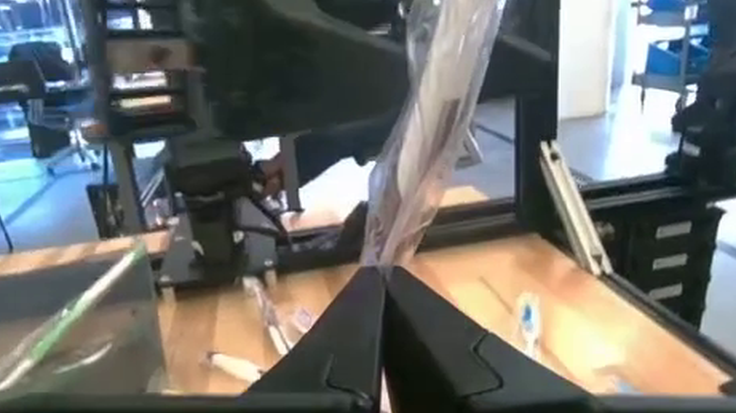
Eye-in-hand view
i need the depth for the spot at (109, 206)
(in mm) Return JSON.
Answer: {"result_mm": 2249}
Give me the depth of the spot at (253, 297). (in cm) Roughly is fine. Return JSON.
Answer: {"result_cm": 51}
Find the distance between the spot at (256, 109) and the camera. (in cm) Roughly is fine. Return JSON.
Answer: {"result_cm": 17}
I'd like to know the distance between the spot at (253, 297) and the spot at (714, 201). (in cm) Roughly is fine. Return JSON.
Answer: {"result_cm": 55}
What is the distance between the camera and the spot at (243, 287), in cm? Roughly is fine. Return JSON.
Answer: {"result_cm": 53}
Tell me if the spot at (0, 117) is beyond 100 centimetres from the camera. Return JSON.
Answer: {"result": true}
